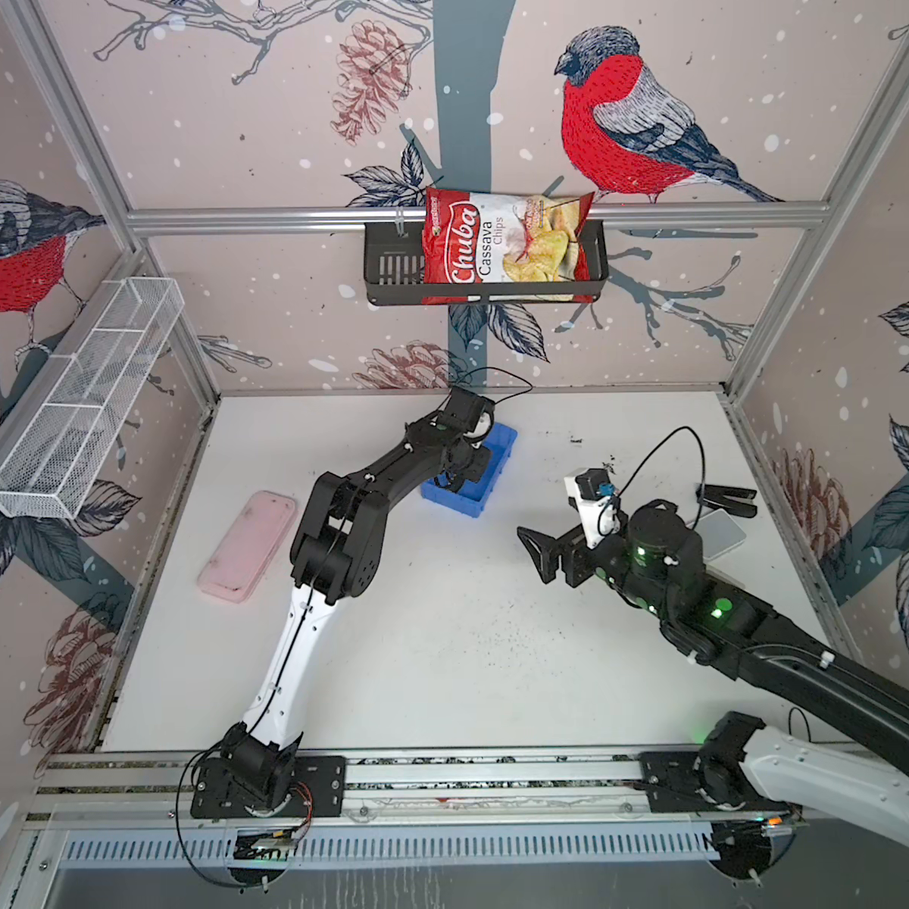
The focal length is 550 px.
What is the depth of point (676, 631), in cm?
56.4
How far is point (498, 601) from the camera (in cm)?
92.0
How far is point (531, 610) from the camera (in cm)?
91.1
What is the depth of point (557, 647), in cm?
87.8
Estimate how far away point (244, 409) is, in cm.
123.2
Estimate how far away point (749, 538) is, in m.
0.986
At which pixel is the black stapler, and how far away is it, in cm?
(732, 500), 102.1 cm
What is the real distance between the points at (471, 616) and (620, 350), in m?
0.666
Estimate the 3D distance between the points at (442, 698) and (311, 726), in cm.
19.6
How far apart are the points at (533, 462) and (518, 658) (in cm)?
39.5
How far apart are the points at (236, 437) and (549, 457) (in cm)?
65.4
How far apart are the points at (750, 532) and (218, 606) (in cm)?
94.5
